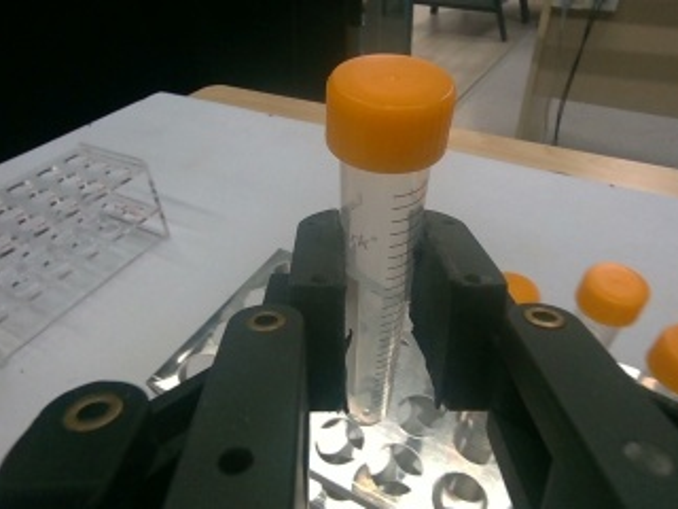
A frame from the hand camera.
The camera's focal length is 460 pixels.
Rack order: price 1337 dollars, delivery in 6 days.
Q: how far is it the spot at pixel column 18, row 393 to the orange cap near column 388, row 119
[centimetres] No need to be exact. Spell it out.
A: Thirty-one centimetres
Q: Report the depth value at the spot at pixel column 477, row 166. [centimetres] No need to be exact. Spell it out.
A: Forty-seven centimetres
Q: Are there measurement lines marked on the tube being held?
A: Yes, the tube has a scale of lines running down its side.
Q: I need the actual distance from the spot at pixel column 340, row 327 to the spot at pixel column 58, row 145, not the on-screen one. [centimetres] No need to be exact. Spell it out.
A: Fifty-nine centimetres
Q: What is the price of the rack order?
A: The rack order's price is 1337 dollars.
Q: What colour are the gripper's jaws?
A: The gripper's jaws are black.
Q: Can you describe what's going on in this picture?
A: A gripper is holding a capped, see-through tube upright above a shiny rack full of round holes. More capped tubes stand to the right, and a clear plastic rack sits on the pale table to the left. Beyond the table there is a dark area and a bit of floor with some furniture legs.
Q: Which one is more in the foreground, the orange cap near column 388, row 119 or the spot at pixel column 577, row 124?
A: The orange cap near column 388, row 119
